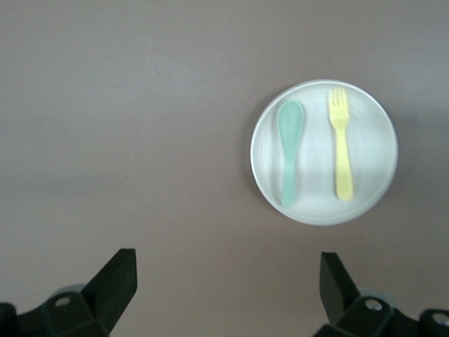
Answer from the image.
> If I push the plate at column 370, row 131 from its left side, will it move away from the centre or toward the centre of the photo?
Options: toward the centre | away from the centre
away from the centre
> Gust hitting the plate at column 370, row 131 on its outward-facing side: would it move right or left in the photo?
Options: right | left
left
